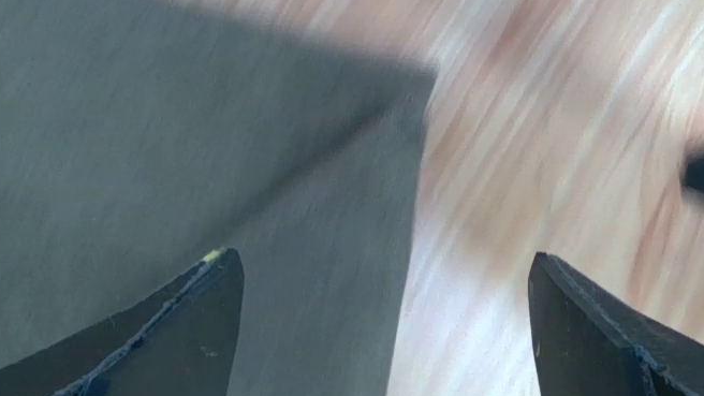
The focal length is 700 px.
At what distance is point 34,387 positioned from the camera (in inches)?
3.15

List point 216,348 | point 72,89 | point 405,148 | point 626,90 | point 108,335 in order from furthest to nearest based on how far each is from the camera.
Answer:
point 626,90, point 405,148, point 72,89, point 216,348, point 108,335

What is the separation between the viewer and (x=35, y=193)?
0.219 meters

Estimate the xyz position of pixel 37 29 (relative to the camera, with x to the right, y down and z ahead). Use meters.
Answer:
(-0.098, -0.053, 0.221)

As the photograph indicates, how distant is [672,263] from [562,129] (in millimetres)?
72

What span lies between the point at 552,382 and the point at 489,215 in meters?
0.135

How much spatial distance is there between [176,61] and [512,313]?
14.9 cm

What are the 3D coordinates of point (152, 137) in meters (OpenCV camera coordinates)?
(-0.064, -0.019, 0.227)

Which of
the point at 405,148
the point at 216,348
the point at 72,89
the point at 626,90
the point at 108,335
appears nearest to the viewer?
the point at 108,335

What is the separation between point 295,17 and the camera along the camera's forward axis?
242 millimetres

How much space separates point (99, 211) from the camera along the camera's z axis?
8.77 inches

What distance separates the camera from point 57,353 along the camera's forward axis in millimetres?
93

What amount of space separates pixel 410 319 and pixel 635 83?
0.133m

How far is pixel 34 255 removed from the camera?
218 mm

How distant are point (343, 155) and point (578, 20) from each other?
112 millimetres

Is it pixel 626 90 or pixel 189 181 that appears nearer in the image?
pixel 189 181

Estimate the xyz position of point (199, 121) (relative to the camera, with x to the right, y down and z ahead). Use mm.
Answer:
(-50, -25, 231)

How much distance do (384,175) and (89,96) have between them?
0.099 m

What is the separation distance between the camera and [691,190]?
6.19 inches

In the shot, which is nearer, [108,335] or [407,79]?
[108,335]

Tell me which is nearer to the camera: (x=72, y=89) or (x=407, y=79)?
(x=72, y=89)

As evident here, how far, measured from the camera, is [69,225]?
0.724 feet

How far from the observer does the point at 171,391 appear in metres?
0.103
